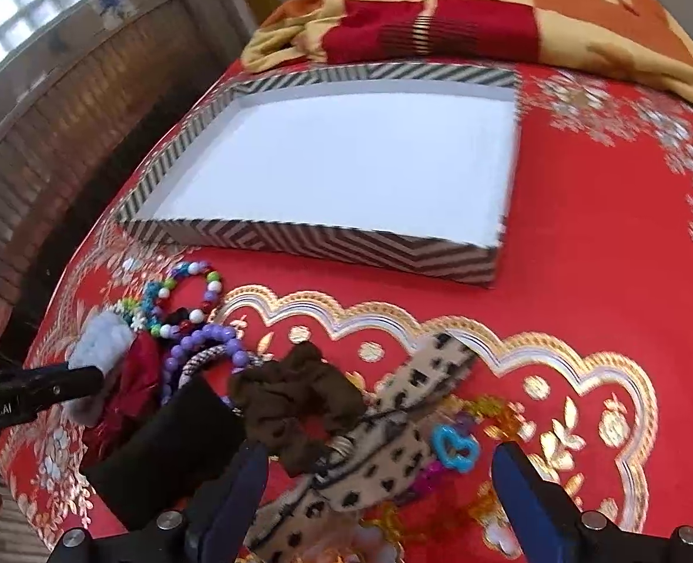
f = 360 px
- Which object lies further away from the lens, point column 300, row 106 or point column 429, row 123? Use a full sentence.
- In this photo, of point column 300, row 106 and point column 429, row 123, the more distant one is point column 300, row 106.
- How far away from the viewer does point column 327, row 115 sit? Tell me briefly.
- The scene depth at point column 327, row 115 is 34.3 cm.
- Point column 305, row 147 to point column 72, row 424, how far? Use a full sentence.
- Point column 72, row 424 lies at a distance from point column 305, row 147 of about 32.1 cm.
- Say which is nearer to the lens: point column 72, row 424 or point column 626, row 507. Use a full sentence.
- Measured from the camera, the closer of point column 72, row 424 and point column 626, row 507 is point column 626, row 507.
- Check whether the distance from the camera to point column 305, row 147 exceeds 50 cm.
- No.
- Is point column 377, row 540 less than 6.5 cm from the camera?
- No.
